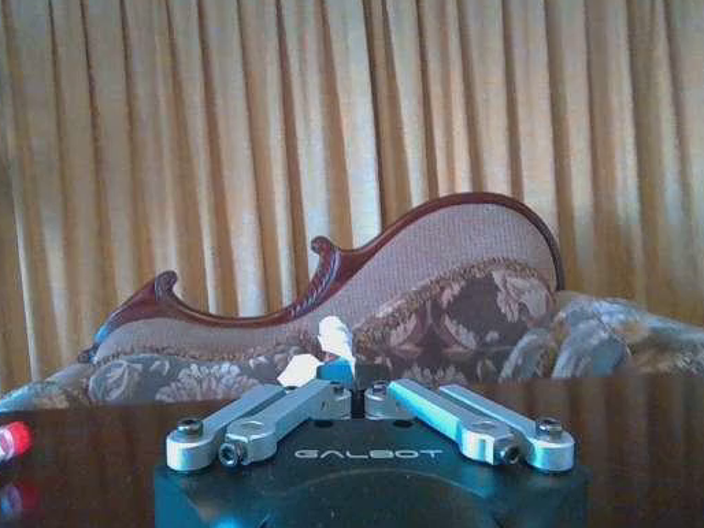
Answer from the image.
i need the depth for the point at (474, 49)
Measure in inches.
Roughly 93.8 inches.
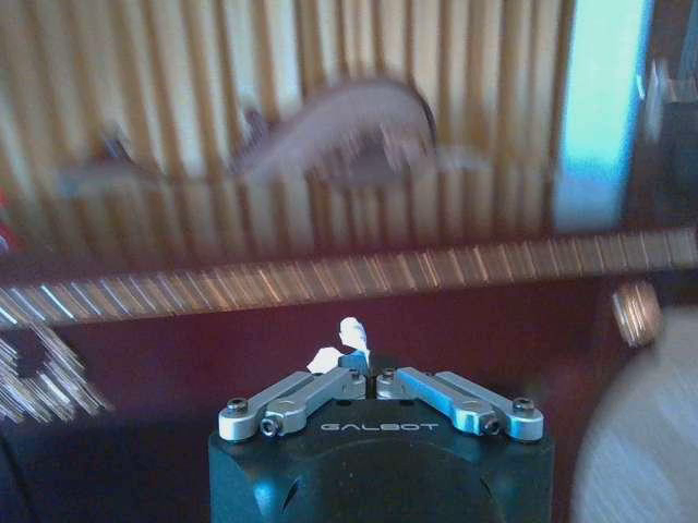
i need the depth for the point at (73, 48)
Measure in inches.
Roughly 82.0 inches.
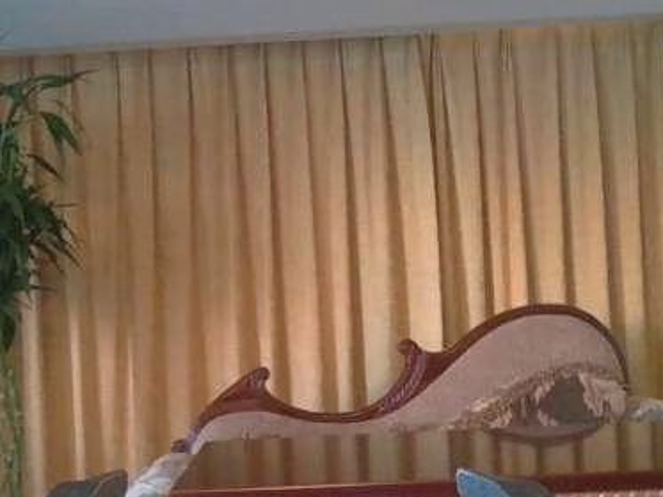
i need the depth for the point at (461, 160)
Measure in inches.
Roughly 132.1 inches.
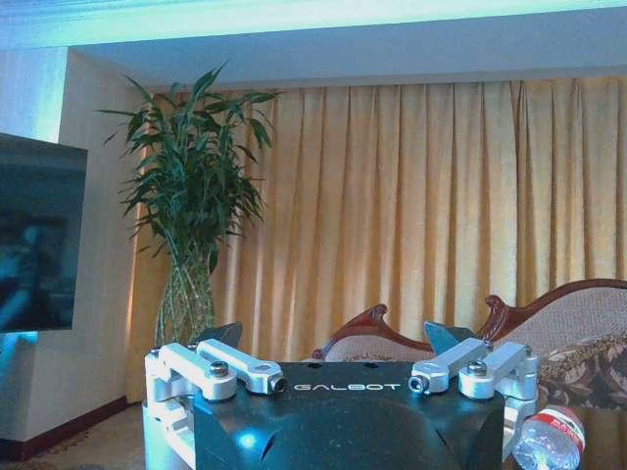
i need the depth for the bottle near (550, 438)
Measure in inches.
Roughly 19.5 inches.
